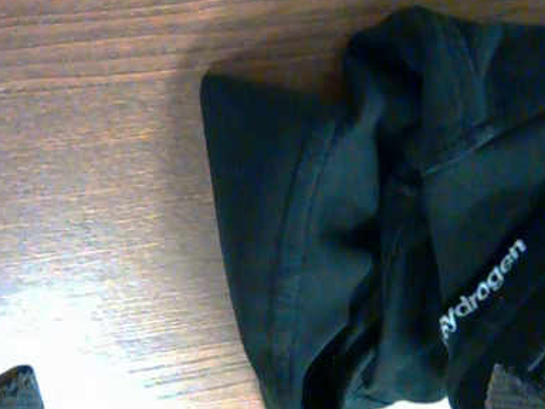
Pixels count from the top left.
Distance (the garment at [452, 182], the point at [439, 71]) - 3.9 centimeters.
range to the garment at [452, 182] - 16.6 centimeters.
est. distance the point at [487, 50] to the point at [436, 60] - 2.0 centimeters.
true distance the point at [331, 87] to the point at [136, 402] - 19.8 centimeters.
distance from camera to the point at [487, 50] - 16.4 centimeters.
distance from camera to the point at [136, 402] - 25.4 centimeters.
